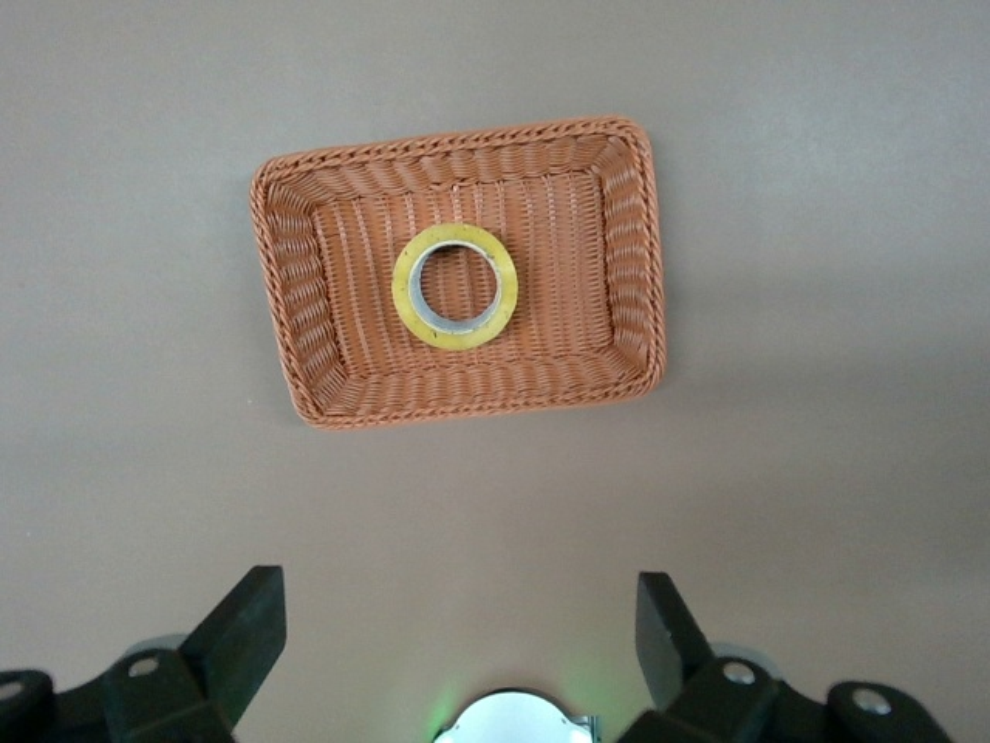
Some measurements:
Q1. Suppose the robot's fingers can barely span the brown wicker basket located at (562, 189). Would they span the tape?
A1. yes

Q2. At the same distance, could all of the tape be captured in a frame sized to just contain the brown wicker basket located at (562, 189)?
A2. yes

